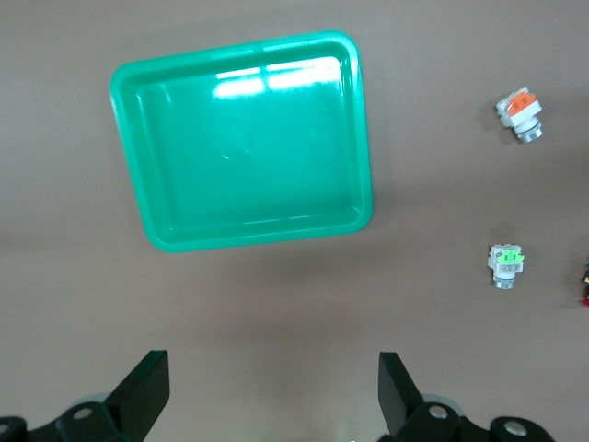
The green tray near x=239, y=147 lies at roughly 0.51 m from the camera.
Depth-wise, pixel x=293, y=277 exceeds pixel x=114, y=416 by 0.46 m.
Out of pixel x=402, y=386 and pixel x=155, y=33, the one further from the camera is pixel x=155, y=33.
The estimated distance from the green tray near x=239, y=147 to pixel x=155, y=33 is 0.19 m.
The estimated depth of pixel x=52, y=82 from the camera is 0.50 m.
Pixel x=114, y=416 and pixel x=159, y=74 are 0.47 m apart.
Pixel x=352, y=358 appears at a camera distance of 0.60 m.
